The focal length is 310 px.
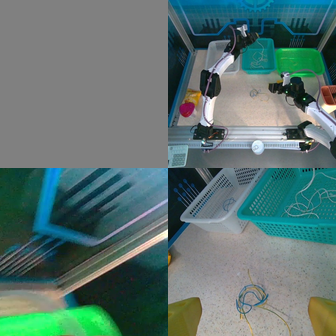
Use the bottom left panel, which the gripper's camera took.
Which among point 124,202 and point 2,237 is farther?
point 124,202

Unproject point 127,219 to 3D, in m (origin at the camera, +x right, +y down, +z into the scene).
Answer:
(0.085, -0.063, 0.608)

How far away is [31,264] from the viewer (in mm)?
602

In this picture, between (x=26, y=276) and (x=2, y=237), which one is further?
(x=26, y=276)

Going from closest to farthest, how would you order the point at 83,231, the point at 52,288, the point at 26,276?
the point at 83,231 < the point at 26,276 < the point at 52,288

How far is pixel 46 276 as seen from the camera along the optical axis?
711mm

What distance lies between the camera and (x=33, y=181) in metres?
0.361

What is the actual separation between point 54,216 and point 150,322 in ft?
1.192

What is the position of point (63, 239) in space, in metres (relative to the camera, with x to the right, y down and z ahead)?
(-0.037, -0.023, 0.565)

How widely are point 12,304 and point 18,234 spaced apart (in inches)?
7.07

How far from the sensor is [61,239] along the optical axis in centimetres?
56.0

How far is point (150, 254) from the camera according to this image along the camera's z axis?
0.701 meters

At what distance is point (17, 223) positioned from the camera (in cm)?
43.3

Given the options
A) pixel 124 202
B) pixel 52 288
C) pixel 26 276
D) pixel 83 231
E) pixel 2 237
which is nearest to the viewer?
pixel 2 237

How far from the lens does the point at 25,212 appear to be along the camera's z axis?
0.418m

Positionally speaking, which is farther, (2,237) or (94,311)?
(94,311)

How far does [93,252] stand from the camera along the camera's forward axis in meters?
0.700

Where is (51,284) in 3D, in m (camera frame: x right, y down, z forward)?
(-0.078, 0.077, 0.752)

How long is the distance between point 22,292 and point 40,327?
0.187m

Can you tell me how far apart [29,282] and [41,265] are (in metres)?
0.062

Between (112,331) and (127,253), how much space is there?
179 mm

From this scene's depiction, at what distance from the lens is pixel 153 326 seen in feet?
2.254

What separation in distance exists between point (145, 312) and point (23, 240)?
348 millimetres
